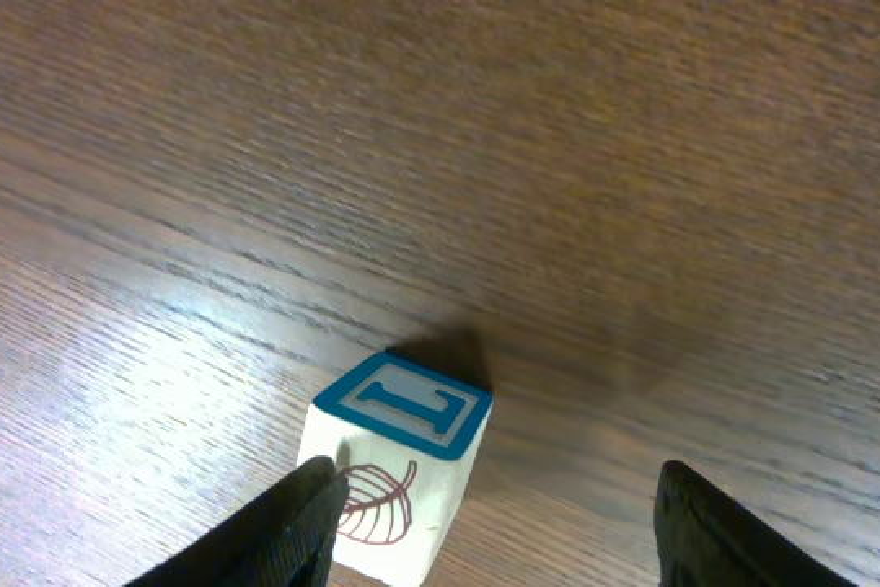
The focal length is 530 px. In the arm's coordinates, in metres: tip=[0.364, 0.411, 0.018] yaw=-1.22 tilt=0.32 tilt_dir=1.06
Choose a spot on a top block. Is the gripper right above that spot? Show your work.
Top block: pixel (414, 406)
Going straight down, the gripper lands at: (520, 424)
Error right in the picture ≈ -0.019 m
Error up in the picture ≈ 0.010 m
Picture right, in the arm's axes = (cos(yaw), sin(yaw)) = (cos(-1.22), sin(-1.22)) = (0.344, -0.939)
Picture up, in the arm's axes = (-sin(yaw), cos(yaw)) = (0.939, 0.344)
Move = error right × picture right + error up × picture up = -0.019 × (0.344, -0.939) + 0.010 × (0.939, 0.344) = (0.003, 0.021) m
Target = tip + move = (0.364, 0.411) + (0.003, 0.021) = (0.367, 0.432) m
Distance to move = √(0.003² + 0.021²) = 0.021 m
Lined up (within 0.02 m)? 0.021 ≥ 0.02, so no
